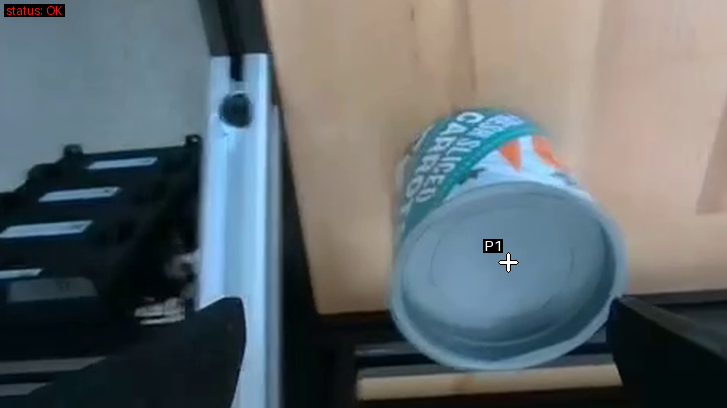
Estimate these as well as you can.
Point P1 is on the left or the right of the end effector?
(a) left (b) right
b

